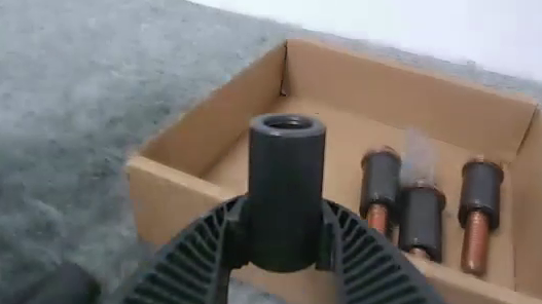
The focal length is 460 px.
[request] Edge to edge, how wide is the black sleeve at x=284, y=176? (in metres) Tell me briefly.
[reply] The black sleeve at x=284, y=176 is approximately 0.018 metres in width.
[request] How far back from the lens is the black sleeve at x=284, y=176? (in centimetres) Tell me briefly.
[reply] The camera is separated from the black sleeve at x=284, y=176 by 10.7 centimetres.
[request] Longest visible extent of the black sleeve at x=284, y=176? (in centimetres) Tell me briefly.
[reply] The estimate for the length of the black sleeve at x=284, y=176 is 3.8 centimetres.
